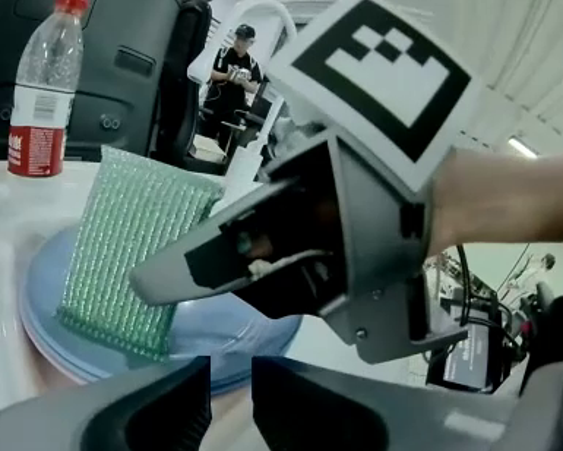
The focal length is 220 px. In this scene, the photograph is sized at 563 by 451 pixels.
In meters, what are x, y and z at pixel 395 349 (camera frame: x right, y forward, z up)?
(0.070, 0.116, -0.070)

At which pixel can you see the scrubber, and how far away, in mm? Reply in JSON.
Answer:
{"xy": [132, 254], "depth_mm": 120}

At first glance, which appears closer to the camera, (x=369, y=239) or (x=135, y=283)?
(x=369, y=239)

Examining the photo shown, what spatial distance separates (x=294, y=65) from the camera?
3.35 inches

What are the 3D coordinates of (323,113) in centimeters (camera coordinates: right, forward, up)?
(1.8, 8.5, 4.4)

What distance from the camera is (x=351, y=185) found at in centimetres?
8.6

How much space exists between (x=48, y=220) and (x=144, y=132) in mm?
504

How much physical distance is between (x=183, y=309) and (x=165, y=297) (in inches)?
3.30

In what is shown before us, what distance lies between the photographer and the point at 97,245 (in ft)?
0.375

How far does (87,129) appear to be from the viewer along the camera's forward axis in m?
0.377

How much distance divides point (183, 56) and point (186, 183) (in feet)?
2.597

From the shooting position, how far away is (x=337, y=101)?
84 mm

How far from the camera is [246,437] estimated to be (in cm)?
10.4

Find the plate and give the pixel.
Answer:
[205, 346]

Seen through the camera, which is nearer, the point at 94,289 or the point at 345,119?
the point at 345,119

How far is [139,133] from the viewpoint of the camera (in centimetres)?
53.4

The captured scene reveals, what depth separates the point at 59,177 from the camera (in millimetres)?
172

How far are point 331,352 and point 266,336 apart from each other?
0.098 metres

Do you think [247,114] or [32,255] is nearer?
[32,255]
